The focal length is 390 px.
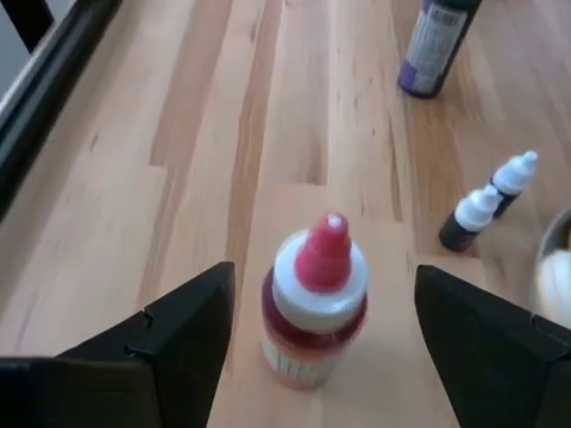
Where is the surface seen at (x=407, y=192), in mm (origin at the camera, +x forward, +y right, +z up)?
(242, 77, 14)

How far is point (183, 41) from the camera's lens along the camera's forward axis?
0.316 m

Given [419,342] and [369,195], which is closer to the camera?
[419,342]

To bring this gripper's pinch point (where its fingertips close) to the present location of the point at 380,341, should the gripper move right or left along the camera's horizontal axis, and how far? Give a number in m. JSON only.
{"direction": "right", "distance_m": 0.033}

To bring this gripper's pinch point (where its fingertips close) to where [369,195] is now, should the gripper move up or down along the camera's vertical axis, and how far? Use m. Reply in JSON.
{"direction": "up", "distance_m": 0.031}

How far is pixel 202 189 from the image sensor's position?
0.237 m

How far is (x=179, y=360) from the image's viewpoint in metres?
0.066

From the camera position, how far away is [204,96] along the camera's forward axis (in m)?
0.281

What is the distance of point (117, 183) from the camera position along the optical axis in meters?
0.237

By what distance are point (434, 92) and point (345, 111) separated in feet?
0.232

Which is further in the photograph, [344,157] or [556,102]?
[556,102]

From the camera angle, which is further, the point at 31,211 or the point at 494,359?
the point at 31,211

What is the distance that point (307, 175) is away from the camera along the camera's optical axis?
0.246 meters

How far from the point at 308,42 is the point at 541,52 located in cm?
20.6

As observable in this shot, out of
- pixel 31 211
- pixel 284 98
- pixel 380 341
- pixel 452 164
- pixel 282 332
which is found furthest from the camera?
pixel 284 98

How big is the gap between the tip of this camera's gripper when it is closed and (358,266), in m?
0.009

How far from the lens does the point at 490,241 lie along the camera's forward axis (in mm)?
223

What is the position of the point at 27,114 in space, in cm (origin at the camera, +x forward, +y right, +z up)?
(24.5, -16.1, 6.2)

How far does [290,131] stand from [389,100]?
8.2 cm

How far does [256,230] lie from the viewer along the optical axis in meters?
0.223

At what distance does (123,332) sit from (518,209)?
0.804 ft

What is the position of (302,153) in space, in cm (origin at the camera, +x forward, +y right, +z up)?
(25.5, 1.2, 4.0)

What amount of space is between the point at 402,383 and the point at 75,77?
0.962 feet

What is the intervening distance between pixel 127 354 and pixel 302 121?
23.3cm

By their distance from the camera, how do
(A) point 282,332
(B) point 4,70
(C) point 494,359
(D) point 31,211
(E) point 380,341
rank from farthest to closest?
(B) point 4,70 → (D) point 31,211 → (E) point 380,341 → (A) point 282,332 → (C) point 494,359

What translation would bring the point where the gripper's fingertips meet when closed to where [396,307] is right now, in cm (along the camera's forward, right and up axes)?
(9.1, 4.5, -2.9)

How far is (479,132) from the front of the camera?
0.273m
